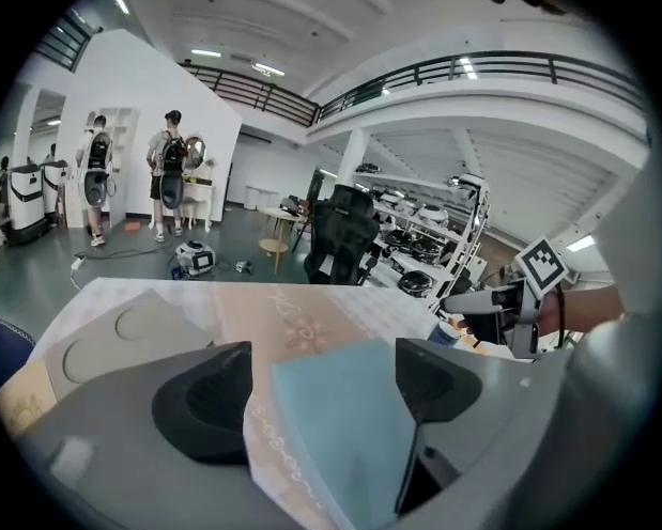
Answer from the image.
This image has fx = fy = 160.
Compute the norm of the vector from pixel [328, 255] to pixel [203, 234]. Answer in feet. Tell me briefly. Between pixel [328, 255] and pixel [203, 234], the distance is 7.2 ft.
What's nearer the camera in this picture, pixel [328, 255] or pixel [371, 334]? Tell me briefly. The nearer to the camera, of pixel [328, 255] and pixel [371, 334], is pixel [371, 334].
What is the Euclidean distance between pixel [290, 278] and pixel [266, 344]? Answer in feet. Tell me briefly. Straight-line distance, pixel [290, 278] to pixel [266, 344]: 5.4 ft.
